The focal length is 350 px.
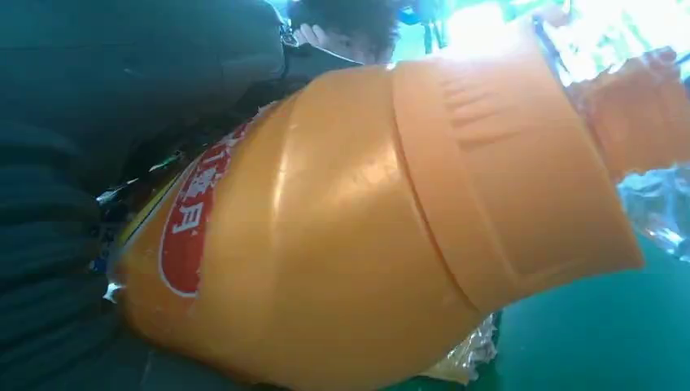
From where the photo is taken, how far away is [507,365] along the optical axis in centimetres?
19.5

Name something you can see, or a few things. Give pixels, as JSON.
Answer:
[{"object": "held bottle", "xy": [350, 236]}]
